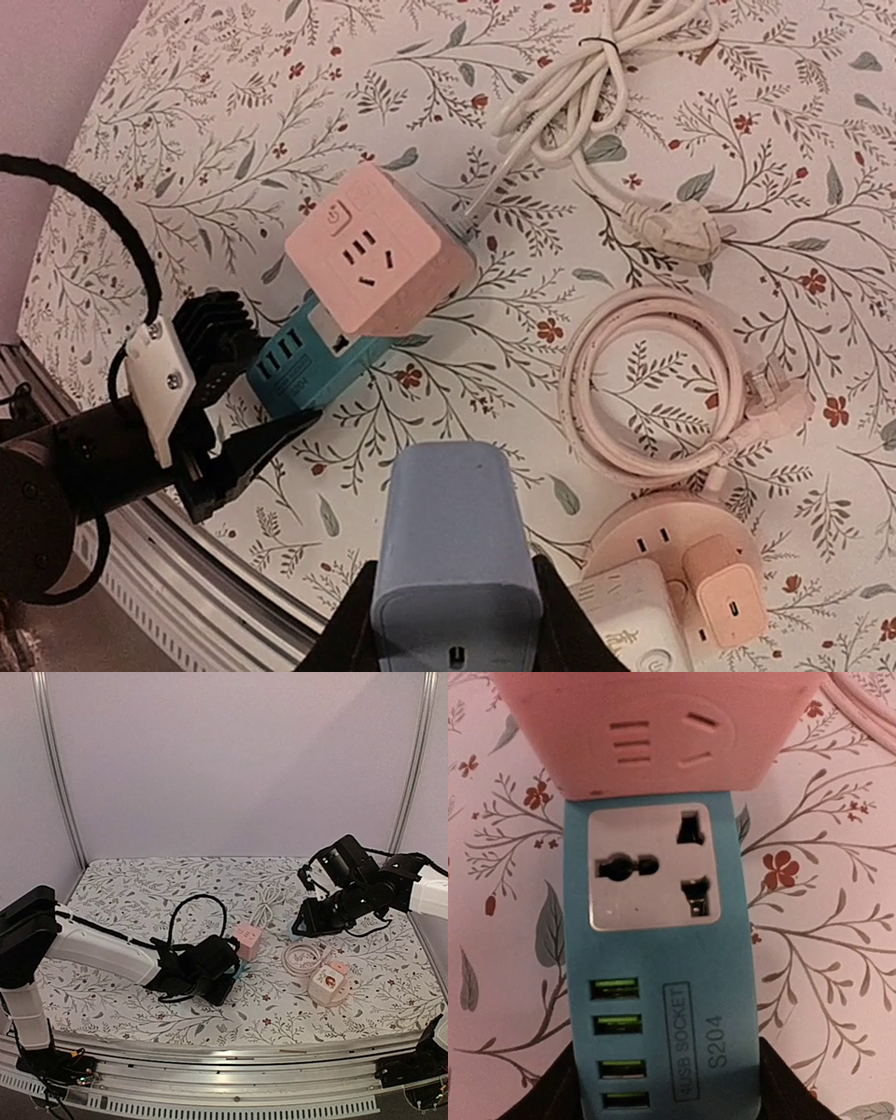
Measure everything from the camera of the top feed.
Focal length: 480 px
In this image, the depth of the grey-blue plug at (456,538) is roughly 7.4 cm.
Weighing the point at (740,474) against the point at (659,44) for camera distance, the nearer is the point at (740,474).
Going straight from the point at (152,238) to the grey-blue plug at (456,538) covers 43.6 cm.
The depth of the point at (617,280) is 25.7 cm.
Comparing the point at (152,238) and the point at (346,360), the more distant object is the point at (152,238).
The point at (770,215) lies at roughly 23.1 cm from the camera.
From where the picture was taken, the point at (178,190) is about 37.9 cm away.
